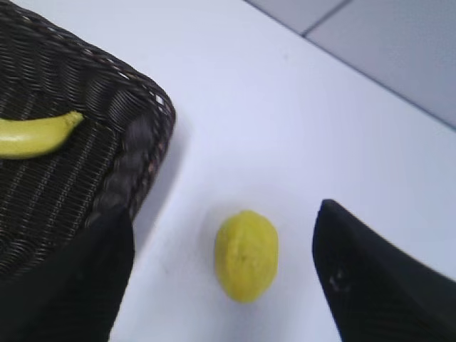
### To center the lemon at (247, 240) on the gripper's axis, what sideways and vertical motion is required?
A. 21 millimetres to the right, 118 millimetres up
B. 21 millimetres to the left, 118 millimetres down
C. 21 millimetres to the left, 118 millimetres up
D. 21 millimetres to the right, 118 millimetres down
D

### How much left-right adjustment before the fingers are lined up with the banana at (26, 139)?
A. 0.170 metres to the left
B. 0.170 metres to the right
A

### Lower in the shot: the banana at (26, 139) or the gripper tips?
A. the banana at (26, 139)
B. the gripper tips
B

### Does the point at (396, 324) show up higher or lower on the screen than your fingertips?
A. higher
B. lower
B

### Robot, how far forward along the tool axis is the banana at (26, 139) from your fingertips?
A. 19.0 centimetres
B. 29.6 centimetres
A

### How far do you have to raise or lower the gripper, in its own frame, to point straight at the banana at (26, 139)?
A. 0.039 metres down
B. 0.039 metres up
A

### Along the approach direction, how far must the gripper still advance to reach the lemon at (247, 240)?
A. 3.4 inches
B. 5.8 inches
B

